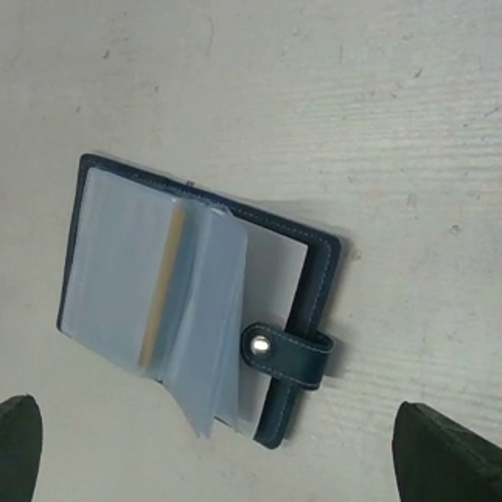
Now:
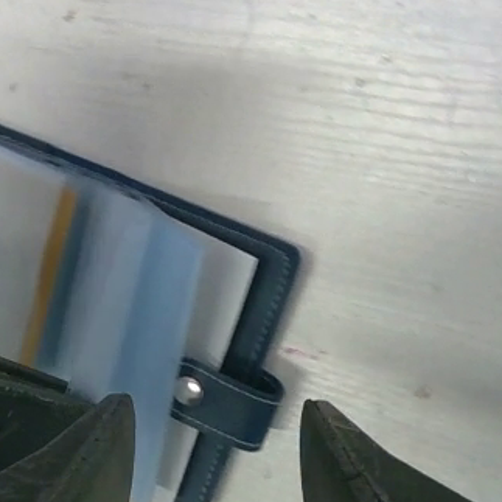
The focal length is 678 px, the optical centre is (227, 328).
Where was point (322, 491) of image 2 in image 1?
on the gripper
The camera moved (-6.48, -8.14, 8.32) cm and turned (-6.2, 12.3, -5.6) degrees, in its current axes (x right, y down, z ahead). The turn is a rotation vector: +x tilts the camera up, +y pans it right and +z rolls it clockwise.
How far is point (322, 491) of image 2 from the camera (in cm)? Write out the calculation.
In image 1: it moves with the camera, so can't triangulate
Depth ≈ 11.1 cm
